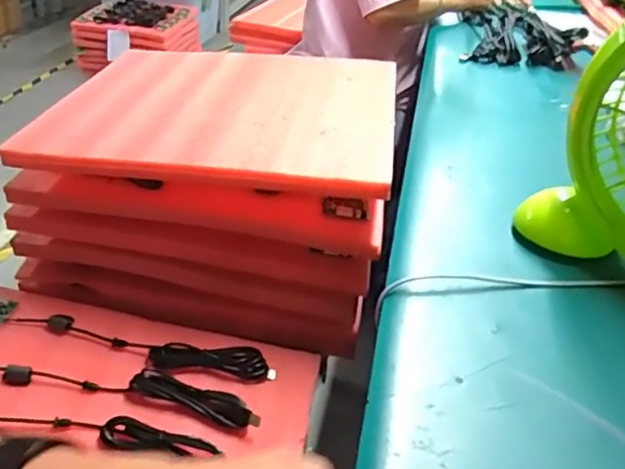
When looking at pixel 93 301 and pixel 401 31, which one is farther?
pixel 401 31

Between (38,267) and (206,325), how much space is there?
262mm

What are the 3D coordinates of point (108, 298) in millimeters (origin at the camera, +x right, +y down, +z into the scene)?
(-295, 92, 827)

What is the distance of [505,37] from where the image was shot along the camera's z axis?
108.5 centimetres

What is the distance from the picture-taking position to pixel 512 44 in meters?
1.070

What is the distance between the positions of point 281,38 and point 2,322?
1289 millimetres

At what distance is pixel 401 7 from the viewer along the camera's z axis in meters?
1.140

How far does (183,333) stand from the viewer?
30.62 inches

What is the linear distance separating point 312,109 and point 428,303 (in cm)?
40.8

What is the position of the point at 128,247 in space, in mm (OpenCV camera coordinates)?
(-248, 18, 772)

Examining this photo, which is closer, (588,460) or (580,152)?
(588,460)

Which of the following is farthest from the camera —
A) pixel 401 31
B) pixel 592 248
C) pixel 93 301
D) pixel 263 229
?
pixel 401 31

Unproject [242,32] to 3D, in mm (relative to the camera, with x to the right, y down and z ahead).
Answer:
(-219, -633, 1787)

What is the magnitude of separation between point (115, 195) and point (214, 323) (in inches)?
8.89

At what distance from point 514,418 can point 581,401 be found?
0.056m

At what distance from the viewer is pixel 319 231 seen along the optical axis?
75.8 centimetres

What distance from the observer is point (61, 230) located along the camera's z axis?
77.8cm

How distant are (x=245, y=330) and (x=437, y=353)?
0.403m

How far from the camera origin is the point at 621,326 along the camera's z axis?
0.510m

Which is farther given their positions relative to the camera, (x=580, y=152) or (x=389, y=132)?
(x=389, y=132)

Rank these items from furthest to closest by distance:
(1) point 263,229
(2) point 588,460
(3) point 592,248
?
(1) point 263,229, (3) point 592,248, (2) point 588,460

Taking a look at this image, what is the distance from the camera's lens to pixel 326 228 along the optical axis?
2.474 ft

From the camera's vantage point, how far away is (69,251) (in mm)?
800
